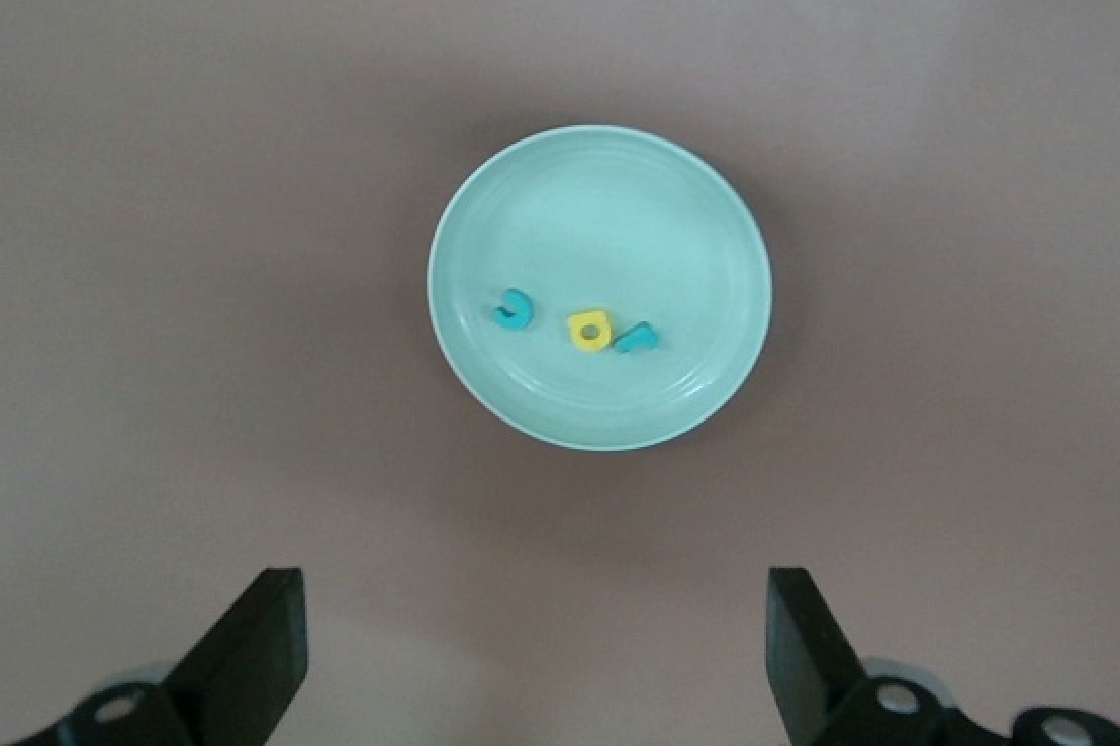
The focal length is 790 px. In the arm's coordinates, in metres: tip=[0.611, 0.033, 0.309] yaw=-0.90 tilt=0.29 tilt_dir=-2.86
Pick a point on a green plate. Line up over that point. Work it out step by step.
Green plate: at (607, 219)
Where the gripper would land: (629, 208)
Gap right in the picture ≈ -0.011 m
Gap up in the picture ≈ -0.006 m
Picture right, in the arm's axes = (cos(yaw), sin(yaw)) = (cos(-0.90), sin(-0.90)) = (0.622, -0.783)
Picture up, in the arm's axes = (-sin(yaw), cos(yaw)) = (0.783, 0.622)
Move = gap right × picture right + gap up × picture up = -0.011 × (0.622, -0.783) + (-0.006) × (0.783, 0.622) = (-0.012, 0.005) m
Target = tip + move = (0.611, 0.033) + (-0.012, 0.005) = (0.599, 0.038) m
Distance to move = √((-0.012)² + 0.005²) = 0.013 m
Lined up before the move (within 0.02 m)? 0.013 < 0.02, so yes
